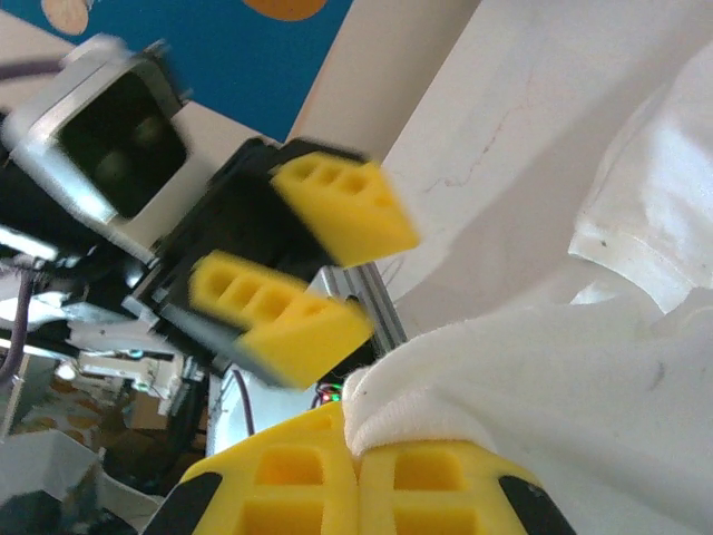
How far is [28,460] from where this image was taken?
2.006m

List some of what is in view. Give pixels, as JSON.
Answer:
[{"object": "t-shirt", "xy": [524, 368]}]

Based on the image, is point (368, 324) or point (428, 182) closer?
point (368, 324)

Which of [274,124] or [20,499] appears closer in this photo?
[274,124]

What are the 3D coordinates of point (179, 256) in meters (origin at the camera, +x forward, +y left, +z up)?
(0.174, 0.070, 0.004)

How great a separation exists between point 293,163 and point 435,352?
0.115 meters

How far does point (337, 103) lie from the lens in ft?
2.121

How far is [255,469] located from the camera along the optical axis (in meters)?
0.065

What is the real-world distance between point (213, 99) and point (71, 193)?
51.5cm

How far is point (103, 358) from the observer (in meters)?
1.234

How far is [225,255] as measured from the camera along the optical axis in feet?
0.612

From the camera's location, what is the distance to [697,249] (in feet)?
0.807

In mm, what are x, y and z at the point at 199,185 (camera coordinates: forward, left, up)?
(203, 72, 38)

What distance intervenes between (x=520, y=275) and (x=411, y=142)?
0.299 m

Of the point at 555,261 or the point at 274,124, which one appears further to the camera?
the point at 274,124

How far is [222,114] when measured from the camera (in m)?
0.618

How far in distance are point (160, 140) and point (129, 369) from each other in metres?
1.287

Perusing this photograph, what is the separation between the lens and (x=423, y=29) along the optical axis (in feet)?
2.019
